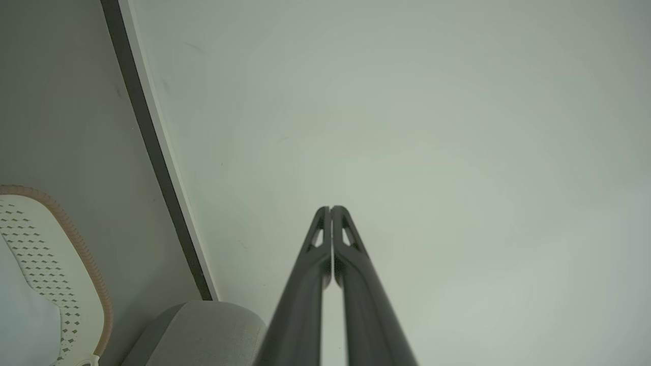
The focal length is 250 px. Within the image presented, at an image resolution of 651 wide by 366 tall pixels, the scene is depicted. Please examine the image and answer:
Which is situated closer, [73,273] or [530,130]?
[73,273]

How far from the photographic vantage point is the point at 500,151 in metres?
0.621

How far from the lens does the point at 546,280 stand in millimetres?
813

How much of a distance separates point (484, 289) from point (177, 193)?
105.0cm

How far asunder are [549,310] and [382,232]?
0.745 m

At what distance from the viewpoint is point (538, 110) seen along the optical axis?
0.569m

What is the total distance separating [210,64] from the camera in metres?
0.550

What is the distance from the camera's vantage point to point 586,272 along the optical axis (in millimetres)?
788

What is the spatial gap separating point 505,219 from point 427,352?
70.3cm

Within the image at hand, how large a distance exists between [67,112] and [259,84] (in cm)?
37.3

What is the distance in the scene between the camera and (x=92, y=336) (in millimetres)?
379

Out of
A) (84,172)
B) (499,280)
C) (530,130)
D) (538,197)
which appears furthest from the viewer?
(499,280)

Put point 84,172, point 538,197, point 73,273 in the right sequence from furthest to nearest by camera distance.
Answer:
point 538,197 → point 84,172 → point 73,273

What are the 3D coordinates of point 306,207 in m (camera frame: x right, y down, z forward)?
(-0.058, 0.035, 0.725)

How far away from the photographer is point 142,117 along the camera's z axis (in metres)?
0.613

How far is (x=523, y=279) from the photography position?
817 mm

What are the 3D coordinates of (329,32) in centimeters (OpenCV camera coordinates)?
(0.7, -34.3, 51.3)

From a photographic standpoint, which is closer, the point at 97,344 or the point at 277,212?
the point at 97,344

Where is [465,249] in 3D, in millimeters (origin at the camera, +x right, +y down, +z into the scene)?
(440, 173, 774)

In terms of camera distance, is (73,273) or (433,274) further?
(433,274)

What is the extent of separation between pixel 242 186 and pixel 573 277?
3.683 ft

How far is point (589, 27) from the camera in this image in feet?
1.586

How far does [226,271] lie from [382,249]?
0.549 metres
